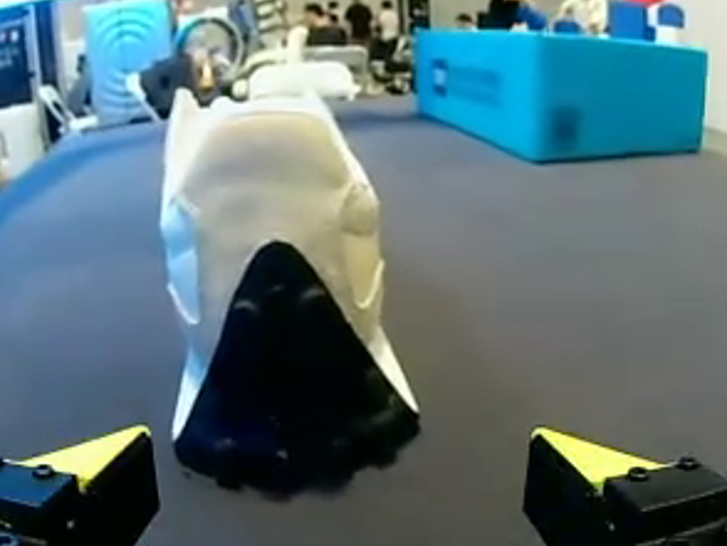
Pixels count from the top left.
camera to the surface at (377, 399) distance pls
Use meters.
0.17 meters

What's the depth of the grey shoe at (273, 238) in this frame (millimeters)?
145 millimeters

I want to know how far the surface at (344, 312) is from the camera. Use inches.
6 inches

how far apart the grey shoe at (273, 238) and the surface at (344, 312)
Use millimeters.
32 millimeters

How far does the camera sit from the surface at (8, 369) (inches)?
9 inches

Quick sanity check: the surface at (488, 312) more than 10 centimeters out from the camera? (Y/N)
Y

